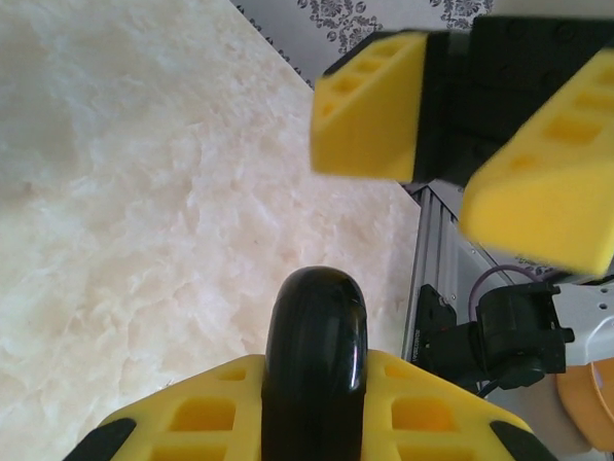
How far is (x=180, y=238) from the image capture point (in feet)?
1.039

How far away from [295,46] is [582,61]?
52.9 cm

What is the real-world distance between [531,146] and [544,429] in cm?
66.7

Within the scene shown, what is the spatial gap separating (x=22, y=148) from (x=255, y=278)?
19.3cm

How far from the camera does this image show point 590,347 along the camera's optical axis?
0.346 m

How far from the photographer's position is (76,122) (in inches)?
11.74

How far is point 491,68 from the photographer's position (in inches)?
5.92

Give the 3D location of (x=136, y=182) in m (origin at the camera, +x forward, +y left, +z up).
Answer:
(0.311, 0.132, 0.037)

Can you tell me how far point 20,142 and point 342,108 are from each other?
0.243 metres

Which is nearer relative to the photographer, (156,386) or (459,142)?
(459,142)

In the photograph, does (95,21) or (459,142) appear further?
(95,21)

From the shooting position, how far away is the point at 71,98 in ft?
0.997

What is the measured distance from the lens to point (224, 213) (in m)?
0.358

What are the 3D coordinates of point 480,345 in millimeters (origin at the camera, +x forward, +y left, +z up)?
(408, -176, -116)

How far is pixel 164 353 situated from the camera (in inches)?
10.63

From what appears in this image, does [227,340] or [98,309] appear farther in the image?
[227,340]

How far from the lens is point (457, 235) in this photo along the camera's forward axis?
0.684m

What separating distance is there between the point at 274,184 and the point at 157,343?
8.07 inches

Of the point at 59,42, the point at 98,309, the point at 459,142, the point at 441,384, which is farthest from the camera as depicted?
the point at 59,42

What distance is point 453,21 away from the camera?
51.9 cm

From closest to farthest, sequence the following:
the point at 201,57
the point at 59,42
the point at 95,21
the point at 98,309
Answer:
1. the point at 98,309
2. the point at 59,42
3. the point at 95,21
4. the point at 201,57

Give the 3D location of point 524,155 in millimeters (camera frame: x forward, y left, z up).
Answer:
(90, -49, 17)
